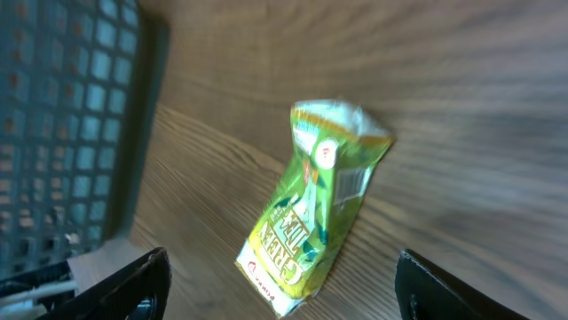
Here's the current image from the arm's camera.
To aim directly at the grey gridded basket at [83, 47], the end effector must shift, in its own camera frame, up.
With the gripper as reference, the barcode at [351, 180] sits to the right.
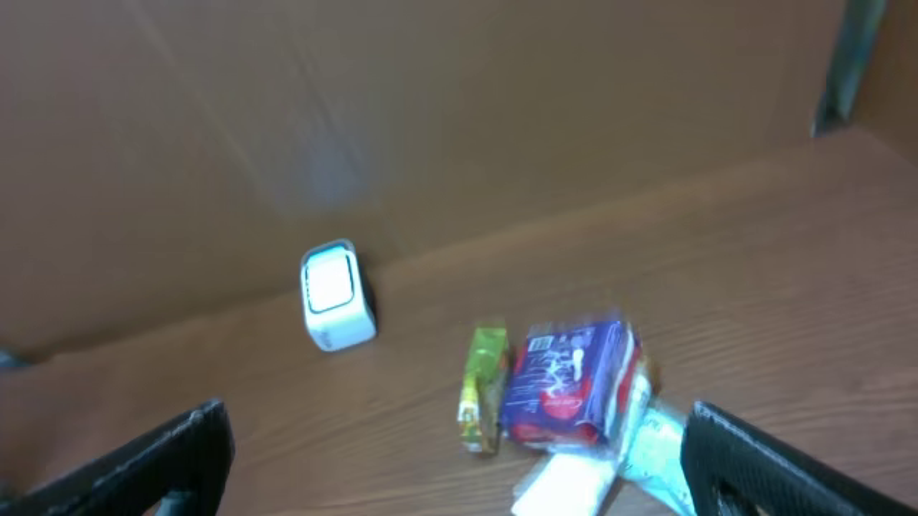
With the gripper as reference, the barcode sits to the right.
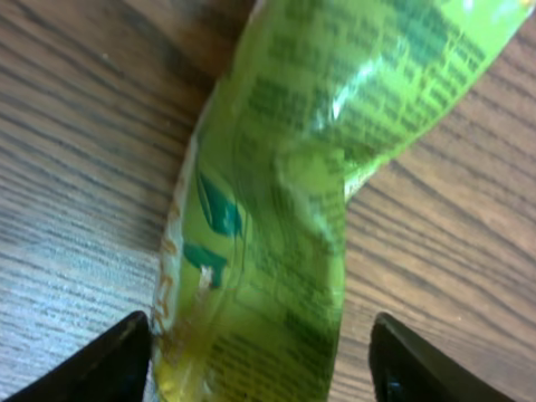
With the gripper as reference, the green snack packet sits to the right.
